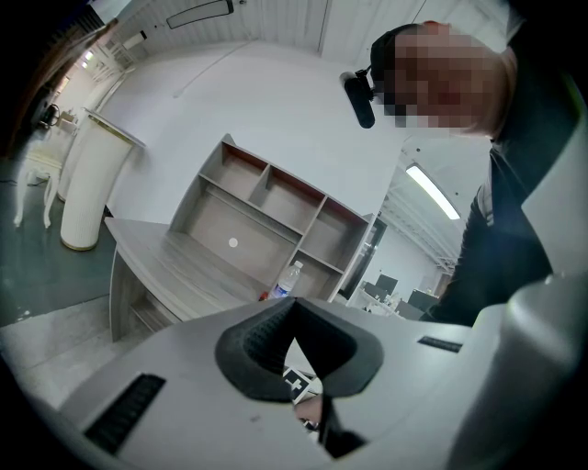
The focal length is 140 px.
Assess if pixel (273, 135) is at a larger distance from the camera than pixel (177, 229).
yes
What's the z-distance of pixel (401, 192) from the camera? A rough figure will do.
Along the camera's viewing axis, pixel (401, 192) is 2262 mm out.
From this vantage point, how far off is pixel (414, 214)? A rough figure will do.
The distance between the camera and pixel (414, 214) comes out to 2494 mm.
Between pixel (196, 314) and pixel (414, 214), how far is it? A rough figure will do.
The distance of pixel (414, 214) from pixel (196, 314) is about 3729 mm.
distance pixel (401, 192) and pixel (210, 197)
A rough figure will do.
Going straight from pixel (401, 192) to pixel (210, 197) covers 3060 mm.
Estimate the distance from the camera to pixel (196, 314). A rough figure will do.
In camera coordinates, pixel (196, 314) has a depth of 280 mm.
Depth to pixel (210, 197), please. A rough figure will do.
Pixel (210, 197) lies at roughly 698 mm from the camera.
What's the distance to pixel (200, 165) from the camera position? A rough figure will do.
Measured from the camera, pixel (200, 165) is 712 mm away.
